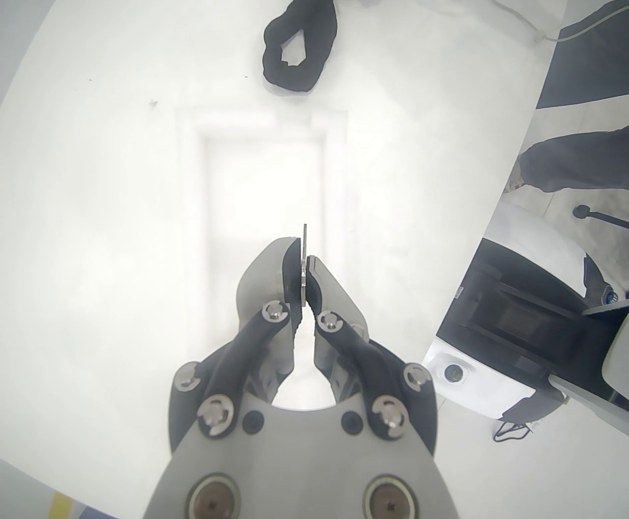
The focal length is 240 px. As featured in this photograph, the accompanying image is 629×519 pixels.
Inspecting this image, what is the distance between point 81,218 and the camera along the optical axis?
0.251m

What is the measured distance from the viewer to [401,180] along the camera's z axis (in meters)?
0.275

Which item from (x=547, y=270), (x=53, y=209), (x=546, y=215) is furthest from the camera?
(x=546, y=215)

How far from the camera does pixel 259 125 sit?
0.846 ft

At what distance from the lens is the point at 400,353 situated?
0.290m

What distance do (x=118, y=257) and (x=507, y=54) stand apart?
0.541 m

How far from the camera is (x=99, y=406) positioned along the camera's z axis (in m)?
0.267

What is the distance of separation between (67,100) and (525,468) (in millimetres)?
2159

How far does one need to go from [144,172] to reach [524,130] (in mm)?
465

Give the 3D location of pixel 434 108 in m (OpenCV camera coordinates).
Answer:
(0.153, -0.180, 0.270)

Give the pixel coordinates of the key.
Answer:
(304, 241)

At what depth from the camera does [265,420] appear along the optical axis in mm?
60

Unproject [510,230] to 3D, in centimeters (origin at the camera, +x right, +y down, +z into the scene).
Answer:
(55.5, -7.7, 61.2)

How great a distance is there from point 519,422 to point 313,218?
95.6 centimetres

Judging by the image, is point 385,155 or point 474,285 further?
point 474,285

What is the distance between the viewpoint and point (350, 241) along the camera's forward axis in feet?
0.906

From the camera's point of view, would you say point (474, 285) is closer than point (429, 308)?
No

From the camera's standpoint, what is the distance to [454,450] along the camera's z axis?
107.4cm
